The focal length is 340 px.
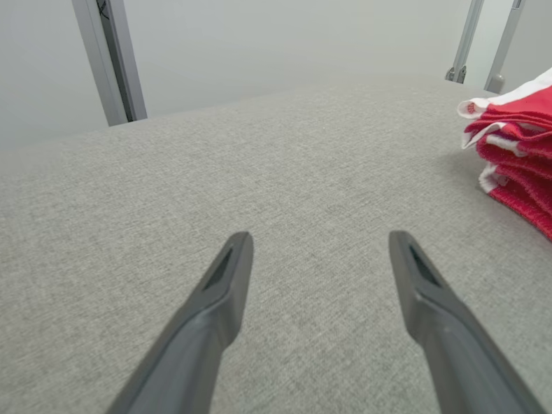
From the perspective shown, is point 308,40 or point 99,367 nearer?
point 99,367

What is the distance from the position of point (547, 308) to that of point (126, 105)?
64.7 cm

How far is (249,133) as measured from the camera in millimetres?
298

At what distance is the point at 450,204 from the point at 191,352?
0.19 meters

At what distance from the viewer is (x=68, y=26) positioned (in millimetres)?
506

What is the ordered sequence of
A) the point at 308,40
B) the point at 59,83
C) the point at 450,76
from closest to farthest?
the point at 59,83 → the point at 308,40 → the point at 450,76

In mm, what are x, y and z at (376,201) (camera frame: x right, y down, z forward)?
(64, -4, 210)

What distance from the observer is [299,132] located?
0.30 m

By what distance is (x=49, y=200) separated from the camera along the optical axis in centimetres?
21.6

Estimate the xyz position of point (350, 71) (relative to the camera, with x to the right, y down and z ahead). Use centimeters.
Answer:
(18.7, -34.1, 84.5)

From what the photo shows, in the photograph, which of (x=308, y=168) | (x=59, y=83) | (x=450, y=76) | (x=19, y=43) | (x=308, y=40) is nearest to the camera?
(x=308, y=168)

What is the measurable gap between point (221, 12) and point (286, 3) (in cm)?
13.6

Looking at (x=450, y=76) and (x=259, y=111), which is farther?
(x=450, y=76)

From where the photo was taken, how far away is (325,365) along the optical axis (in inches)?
5.00

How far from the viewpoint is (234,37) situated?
64.9cm

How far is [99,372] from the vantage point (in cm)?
12.7

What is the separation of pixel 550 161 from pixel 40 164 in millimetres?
338

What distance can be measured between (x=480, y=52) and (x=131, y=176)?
1.13m

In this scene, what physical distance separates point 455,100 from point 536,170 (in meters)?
0.25

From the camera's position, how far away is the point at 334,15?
2.412 feet

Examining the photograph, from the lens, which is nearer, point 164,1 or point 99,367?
point 99,367

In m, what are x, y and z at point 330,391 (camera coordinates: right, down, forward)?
(0.019, 0.067, 0.120)

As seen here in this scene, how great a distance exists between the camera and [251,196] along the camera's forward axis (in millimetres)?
214
